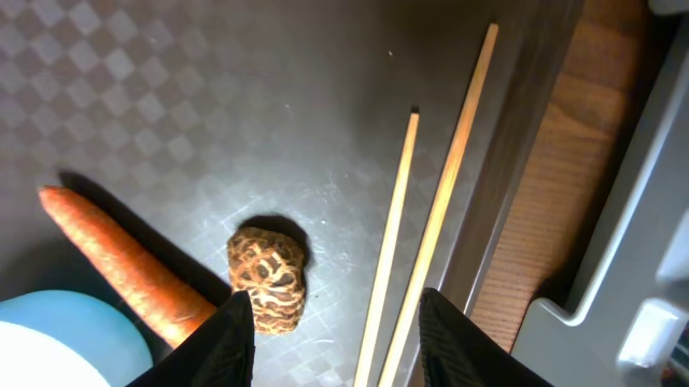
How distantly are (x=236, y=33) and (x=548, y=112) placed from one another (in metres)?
0.159

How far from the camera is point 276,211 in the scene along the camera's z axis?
0.188 m

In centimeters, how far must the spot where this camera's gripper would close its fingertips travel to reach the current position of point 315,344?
12.7

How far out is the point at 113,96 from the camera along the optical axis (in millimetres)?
173

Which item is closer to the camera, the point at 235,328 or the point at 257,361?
the point at 235,328

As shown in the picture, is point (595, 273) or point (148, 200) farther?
point (148, 200)

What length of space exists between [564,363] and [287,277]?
0.143 metres

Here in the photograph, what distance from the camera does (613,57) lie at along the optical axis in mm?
168

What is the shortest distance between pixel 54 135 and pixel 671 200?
0.926 ft

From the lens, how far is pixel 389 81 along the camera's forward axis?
171mm

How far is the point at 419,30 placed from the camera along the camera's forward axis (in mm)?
165

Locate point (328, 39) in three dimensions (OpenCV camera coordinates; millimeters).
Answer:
(-6, -73, 166)

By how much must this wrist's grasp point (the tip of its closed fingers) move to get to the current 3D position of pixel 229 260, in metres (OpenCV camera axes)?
(-0.056, 0.000, 0.082)

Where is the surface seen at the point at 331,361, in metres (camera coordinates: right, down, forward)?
(-0.006, 0.103, 0.211)

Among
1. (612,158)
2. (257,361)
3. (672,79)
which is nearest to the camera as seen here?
(672,79)

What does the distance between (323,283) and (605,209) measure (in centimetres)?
15.5

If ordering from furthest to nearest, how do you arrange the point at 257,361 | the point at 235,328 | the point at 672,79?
1. the point at 257,361
2. the point at 672,79
3. the point at 235,328

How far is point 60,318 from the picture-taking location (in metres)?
0.169

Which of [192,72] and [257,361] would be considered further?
[257,361]

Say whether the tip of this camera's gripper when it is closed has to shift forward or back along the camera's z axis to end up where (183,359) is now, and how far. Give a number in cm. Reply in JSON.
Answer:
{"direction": "back", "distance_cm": 3.1}

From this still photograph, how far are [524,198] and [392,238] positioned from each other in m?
0.074

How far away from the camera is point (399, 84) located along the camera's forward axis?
17.1cm

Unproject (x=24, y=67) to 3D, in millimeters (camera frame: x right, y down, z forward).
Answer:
(-155, -61, 170)

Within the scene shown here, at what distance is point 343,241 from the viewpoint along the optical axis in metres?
0.191

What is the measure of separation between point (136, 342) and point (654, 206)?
10.28 inches

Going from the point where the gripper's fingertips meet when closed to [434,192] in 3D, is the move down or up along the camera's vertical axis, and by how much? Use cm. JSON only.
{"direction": "up", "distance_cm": 3.4}

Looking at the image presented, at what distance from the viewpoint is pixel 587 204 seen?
0.612 feet
